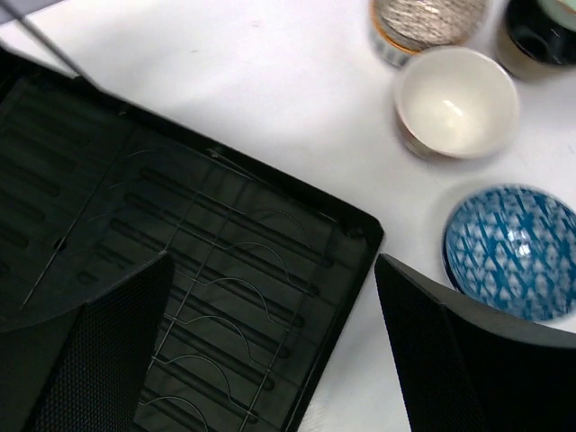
If the fingertips moved straight toward the dish rack seen at (109, 186) and could travel 20 centimeters, would they fall short of it? (yes/no)

Yes

Toward which side of the photo does the blue-patterned bowl seen at (510, 236) have to be moved to sit in line with the gripper?

left

